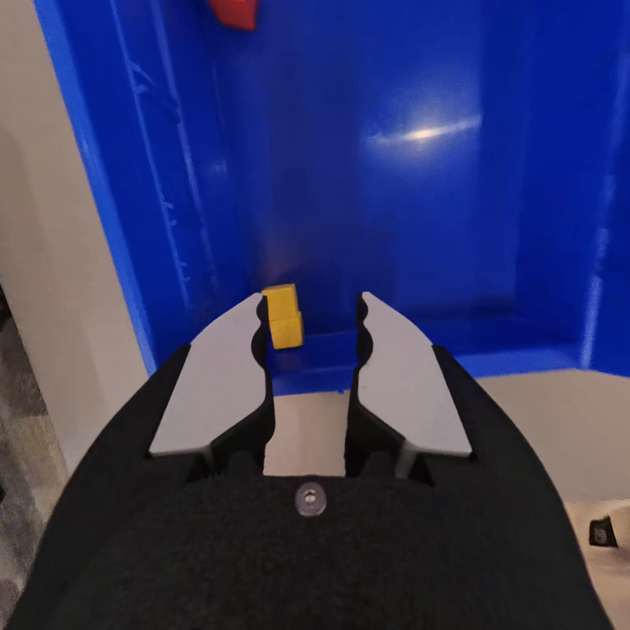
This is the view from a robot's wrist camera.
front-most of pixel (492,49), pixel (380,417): pixel (380,417)
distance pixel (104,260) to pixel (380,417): 8.6 inches
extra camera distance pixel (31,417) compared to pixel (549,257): 37.3 inches
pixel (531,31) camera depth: 5.9 inches
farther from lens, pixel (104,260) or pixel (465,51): pixel (104,260)
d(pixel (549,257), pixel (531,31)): 5.0 inches
